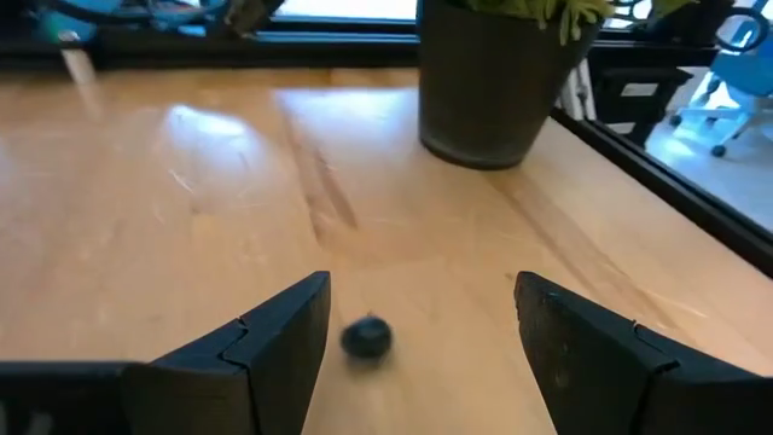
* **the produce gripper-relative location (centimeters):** left by 2, then down by 2, then forward by 0
